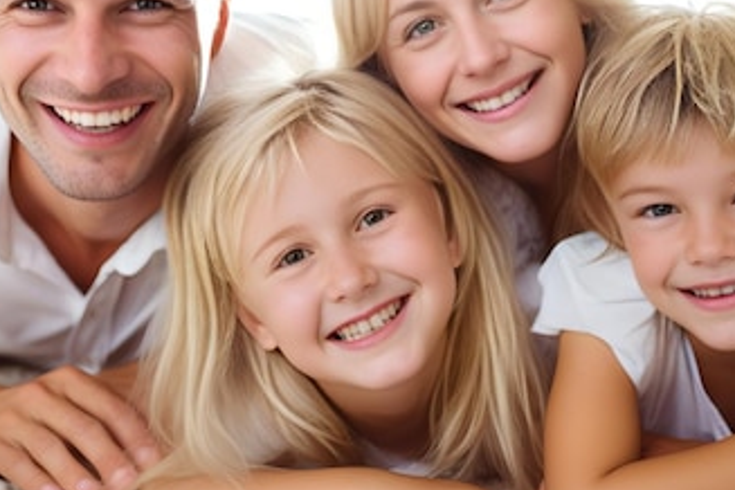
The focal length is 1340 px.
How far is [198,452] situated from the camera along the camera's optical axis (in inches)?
43.1

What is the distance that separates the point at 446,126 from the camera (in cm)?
123

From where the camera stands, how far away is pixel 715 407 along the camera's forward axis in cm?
116

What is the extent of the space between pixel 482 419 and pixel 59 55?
490 mm

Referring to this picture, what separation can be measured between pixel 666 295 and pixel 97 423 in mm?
480

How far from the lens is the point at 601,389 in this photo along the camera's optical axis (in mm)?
1024

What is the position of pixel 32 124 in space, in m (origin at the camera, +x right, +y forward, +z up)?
(-0.31, 1.23, 0.11)

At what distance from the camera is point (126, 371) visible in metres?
1.29

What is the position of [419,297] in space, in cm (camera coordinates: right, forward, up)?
(4, 111, -4)

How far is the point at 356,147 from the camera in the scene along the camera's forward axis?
1114 mm

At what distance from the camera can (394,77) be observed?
126 centimetres

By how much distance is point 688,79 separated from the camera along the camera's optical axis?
103cm

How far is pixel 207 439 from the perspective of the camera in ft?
3.63

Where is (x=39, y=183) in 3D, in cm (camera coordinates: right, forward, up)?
(-33, 136, 6)

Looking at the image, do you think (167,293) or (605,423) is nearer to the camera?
(605,423)

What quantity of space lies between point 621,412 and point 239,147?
1.25 ft

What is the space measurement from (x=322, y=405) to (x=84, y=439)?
8.1 inches

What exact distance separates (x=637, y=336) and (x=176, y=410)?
1.28ft

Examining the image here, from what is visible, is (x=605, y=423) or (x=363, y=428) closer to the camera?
(x=605, y=423)

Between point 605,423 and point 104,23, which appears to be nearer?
point 605,423

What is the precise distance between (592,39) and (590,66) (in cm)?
8
